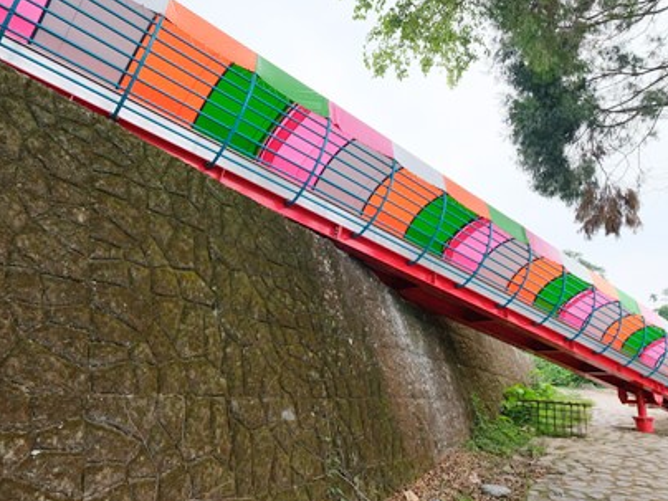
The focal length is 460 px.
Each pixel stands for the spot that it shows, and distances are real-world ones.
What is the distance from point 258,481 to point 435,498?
2675 mm

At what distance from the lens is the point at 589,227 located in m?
6.65

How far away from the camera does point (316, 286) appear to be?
16.2 ft

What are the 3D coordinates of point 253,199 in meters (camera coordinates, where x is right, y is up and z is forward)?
(-0.78, 0.52, 4.54)

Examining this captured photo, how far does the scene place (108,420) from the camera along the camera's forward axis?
2589 millimetres

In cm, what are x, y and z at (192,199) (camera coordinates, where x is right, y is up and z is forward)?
(-110, 41, 362)

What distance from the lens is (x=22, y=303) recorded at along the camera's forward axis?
7.80 ft

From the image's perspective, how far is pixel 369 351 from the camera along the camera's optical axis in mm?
5595

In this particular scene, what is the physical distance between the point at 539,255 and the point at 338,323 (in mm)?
3873

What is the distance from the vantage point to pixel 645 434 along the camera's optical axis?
9998 mm

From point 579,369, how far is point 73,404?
9604mm

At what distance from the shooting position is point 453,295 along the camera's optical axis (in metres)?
6.72

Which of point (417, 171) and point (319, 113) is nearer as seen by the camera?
point (319, 113)

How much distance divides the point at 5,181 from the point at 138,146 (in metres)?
0.97

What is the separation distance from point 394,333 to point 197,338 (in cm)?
375

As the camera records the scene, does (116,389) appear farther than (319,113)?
No

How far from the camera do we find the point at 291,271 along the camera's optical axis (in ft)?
15.1

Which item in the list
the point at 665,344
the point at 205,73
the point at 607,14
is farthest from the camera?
the point at 665,344

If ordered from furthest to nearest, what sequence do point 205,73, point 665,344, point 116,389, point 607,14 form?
point 665,344
point 607,14
point 205,73
point 116,389

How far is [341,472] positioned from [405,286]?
3519mm

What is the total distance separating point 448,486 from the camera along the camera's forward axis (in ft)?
18.7

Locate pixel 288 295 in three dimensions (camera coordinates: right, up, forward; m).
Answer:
(-0.42, -0.40, 4.41)
